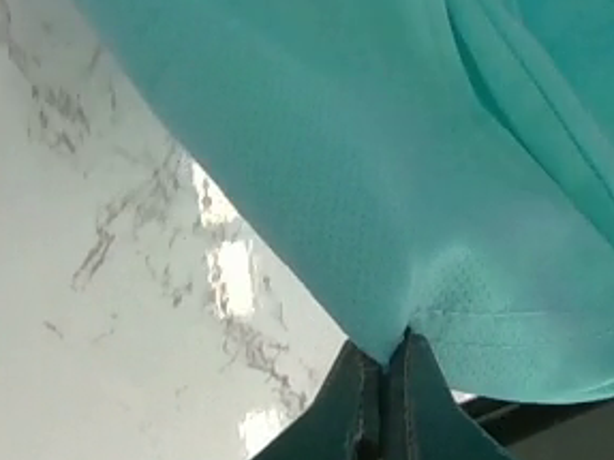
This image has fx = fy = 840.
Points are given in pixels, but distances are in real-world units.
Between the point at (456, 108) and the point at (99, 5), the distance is 9.4 cm.
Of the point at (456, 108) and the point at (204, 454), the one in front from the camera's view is the point at (456, 108).
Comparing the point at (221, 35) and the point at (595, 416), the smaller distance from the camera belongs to the point at (221, 35).
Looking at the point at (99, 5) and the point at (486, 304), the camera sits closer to the point at (486, 304).
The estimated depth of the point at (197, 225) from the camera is 25.0 cm.
